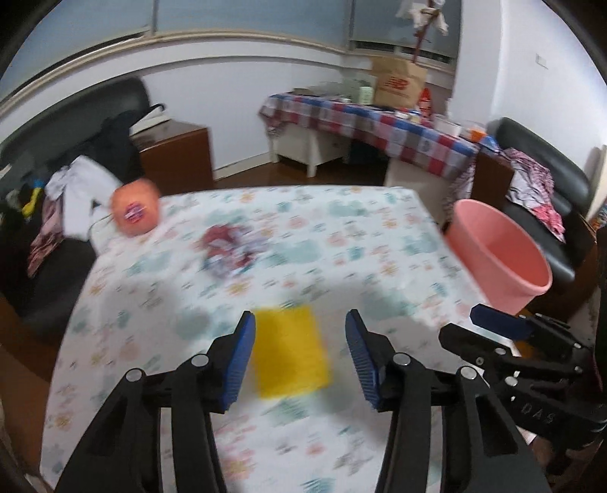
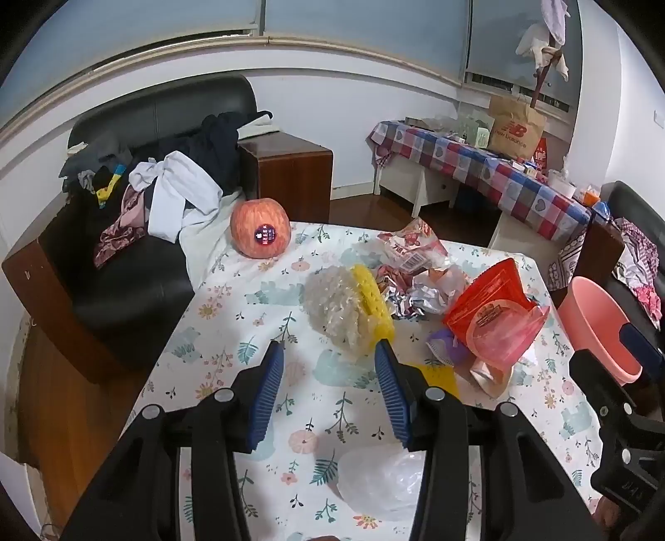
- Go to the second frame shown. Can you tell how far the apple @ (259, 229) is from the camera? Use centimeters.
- 29.2 cm
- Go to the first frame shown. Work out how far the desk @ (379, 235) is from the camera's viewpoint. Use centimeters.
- 30.9 cm
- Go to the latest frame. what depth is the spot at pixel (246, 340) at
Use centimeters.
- 23.7 cm
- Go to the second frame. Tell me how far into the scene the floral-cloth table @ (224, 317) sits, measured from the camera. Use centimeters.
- 25.6 cm
